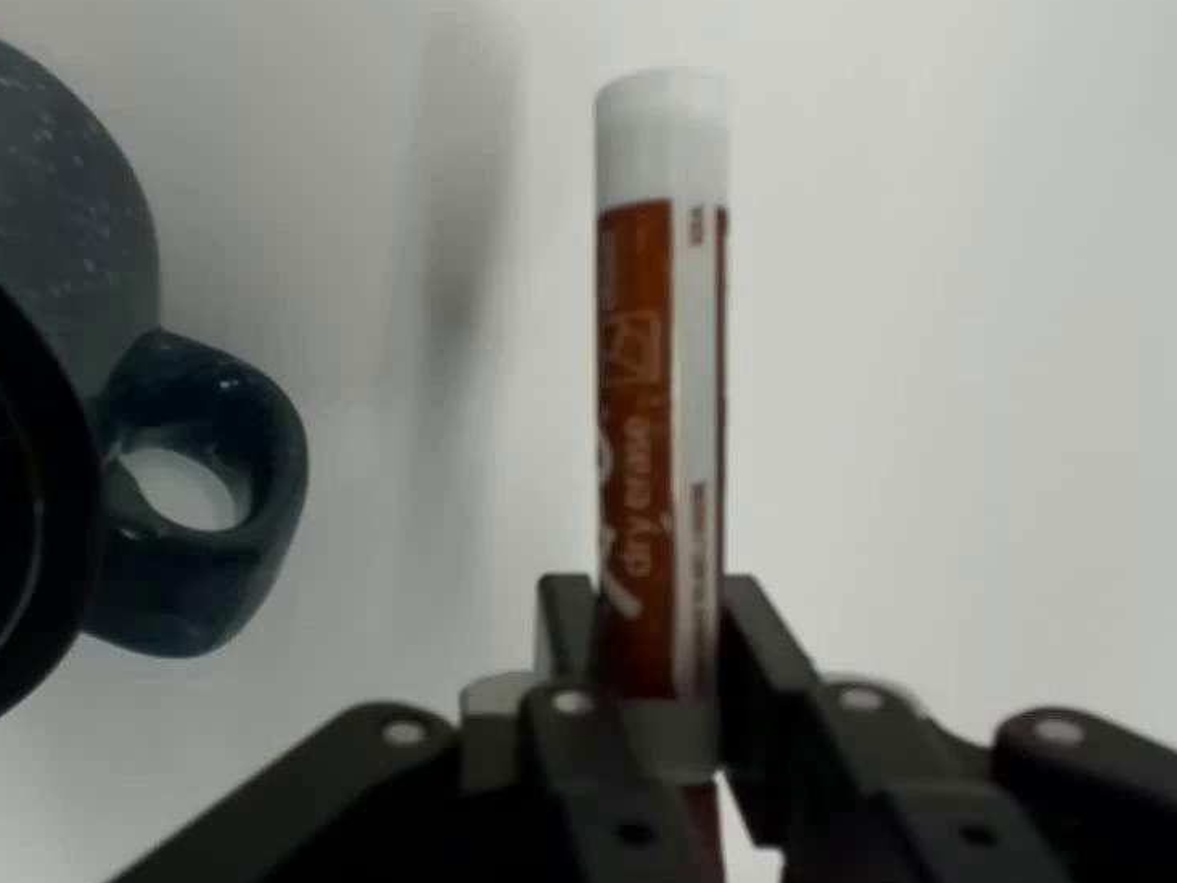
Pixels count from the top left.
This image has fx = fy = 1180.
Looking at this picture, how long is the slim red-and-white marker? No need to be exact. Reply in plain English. About 0.08 m, I think.
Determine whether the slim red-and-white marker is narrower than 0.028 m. yes
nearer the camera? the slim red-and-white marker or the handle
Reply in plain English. The slim red-and-white marker, I think.
